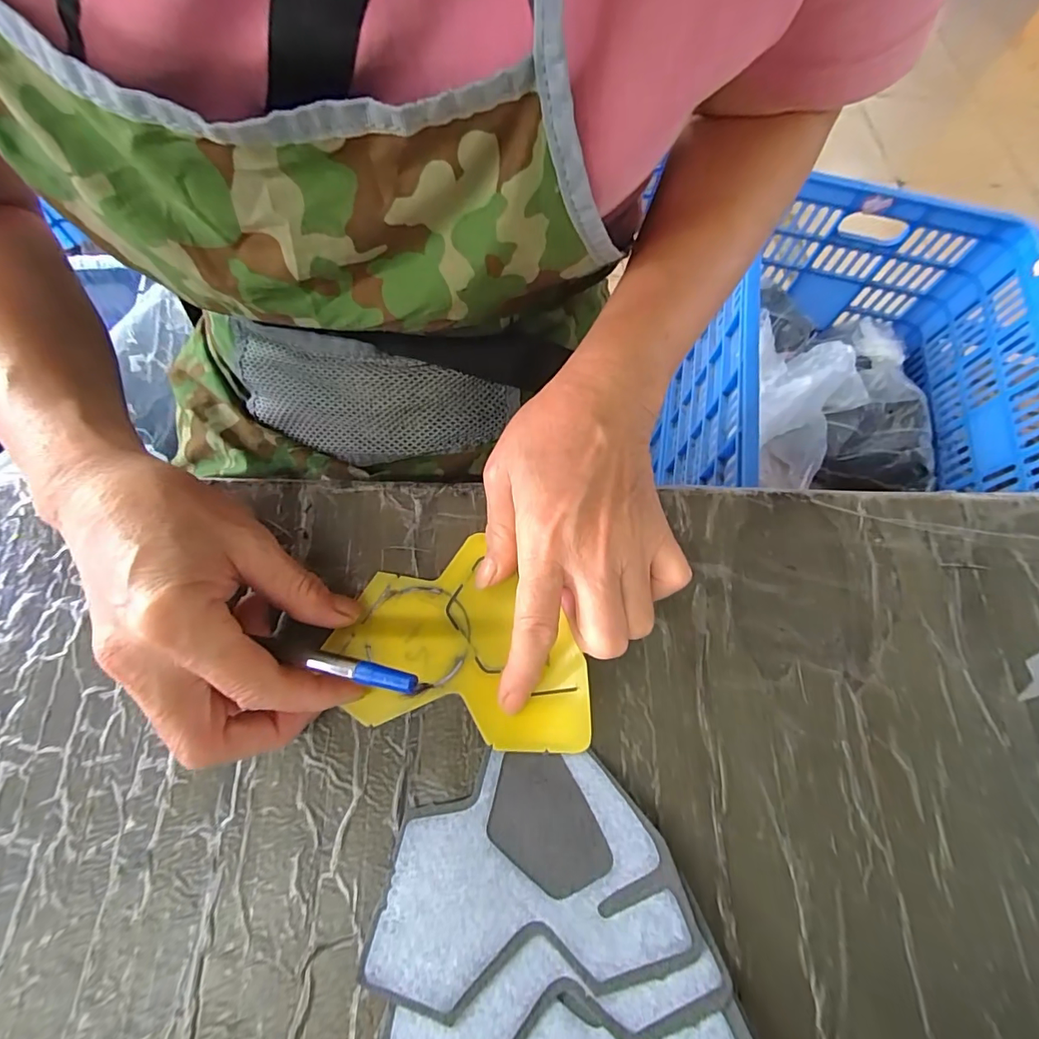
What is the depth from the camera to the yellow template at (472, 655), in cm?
22.5
